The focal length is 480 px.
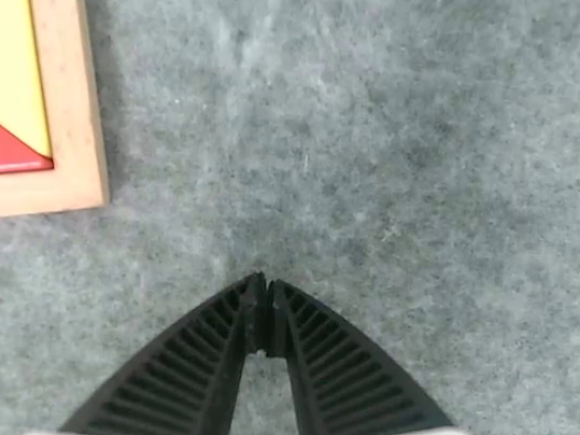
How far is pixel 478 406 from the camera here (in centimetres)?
14.2

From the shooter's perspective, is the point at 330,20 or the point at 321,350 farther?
the point at 330,20

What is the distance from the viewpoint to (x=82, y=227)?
0.125 m

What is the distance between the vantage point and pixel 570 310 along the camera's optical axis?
14.4cm

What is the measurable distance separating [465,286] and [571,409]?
0.053 m

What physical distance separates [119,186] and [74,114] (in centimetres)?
2.0

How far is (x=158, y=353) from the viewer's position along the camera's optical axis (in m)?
0.096

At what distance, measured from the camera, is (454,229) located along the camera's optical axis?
0.138 meters

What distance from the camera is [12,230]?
0.406 ft

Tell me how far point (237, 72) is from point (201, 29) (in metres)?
0.014

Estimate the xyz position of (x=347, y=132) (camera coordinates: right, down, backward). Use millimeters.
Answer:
(16, -23, -132)

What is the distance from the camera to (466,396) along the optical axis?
0.464 feet

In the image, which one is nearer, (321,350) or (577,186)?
(321,350)

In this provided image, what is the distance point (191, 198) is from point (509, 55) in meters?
0.098

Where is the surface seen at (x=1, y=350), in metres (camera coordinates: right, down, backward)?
(-0.073, 0.034, -0.126)

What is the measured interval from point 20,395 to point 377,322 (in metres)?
0.095

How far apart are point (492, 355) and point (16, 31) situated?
0.150 meters

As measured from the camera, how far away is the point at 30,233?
0.124 metres

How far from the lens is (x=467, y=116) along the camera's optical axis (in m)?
0.136

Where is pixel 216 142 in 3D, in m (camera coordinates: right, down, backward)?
(-0.019, -0.020, -0.128)

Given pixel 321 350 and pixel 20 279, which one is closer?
pixel 321 350
